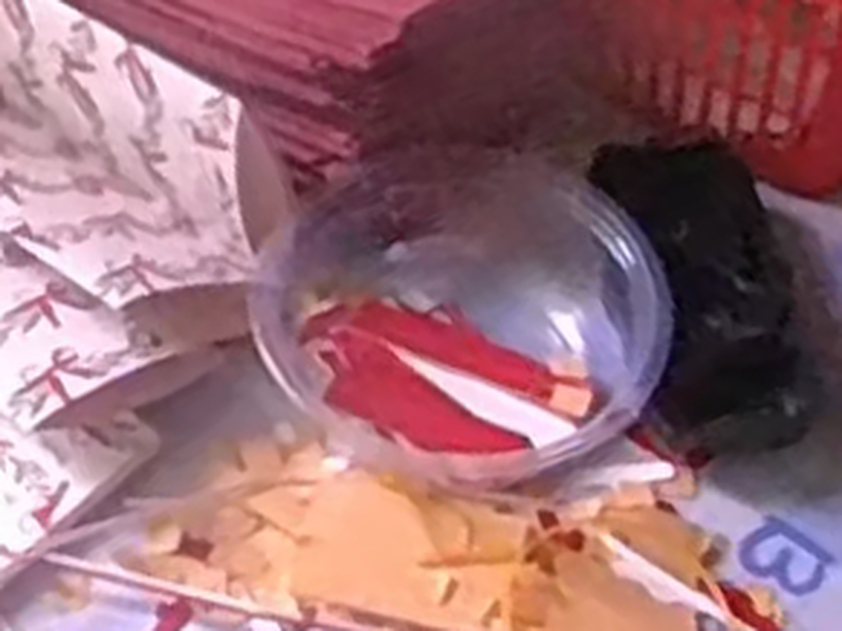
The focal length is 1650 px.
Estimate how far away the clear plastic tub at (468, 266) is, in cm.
48.7
